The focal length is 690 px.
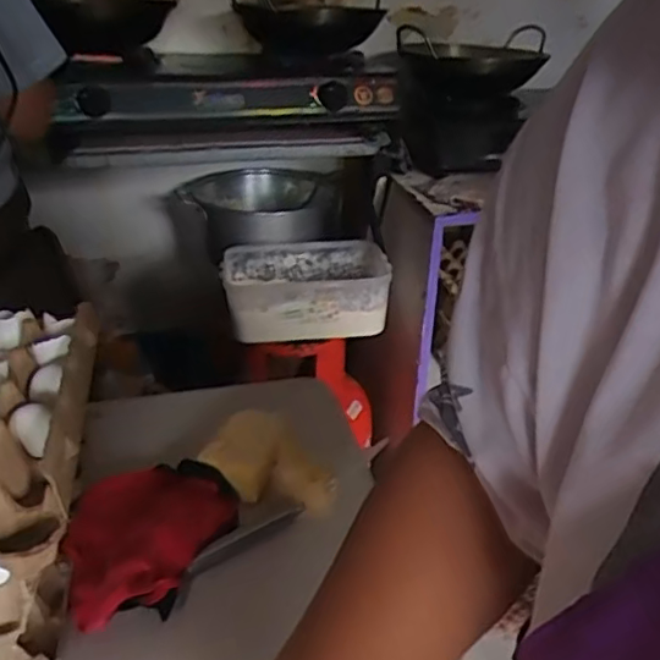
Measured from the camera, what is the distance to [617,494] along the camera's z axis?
8.52 inches

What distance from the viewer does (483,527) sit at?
1.104 ft

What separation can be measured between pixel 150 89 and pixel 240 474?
0.795 meters

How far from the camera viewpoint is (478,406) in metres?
0.310

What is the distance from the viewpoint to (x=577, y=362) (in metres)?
0.234

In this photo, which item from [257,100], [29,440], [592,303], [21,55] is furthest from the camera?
[257,100]

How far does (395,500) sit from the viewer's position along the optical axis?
34.7cm

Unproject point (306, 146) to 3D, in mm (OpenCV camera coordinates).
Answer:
(-43, -334, 1247)

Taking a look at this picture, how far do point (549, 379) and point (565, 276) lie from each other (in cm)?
3.8

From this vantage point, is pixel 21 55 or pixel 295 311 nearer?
pixel 21 55

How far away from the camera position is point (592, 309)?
0.226 metres

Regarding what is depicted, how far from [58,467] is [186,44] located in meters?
1.169

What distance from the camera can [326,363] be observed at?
1.278 m

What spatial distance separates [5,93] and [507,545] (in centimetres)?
71.9

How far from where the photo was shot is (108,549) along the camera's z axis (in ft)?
1.820

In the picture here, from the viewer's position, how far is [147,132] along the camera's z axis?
120.2 cm

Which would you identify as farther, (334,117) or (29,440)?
(334,117)

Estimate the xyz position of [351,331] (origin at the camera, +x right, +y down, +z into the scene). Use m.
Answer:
(0.039, 0.003, 1.250)

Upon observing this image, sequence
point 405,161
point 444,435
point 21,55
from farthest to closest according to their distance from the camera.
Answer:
point 405,161 → point 21,55 → point 444,435

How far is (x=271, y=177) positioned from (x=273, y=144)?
36.6cm

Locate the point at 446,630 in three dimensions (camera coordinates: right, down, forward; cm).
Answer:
(5.7, 14.5, 33.2)

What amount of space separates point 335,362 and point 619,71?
3.561ft
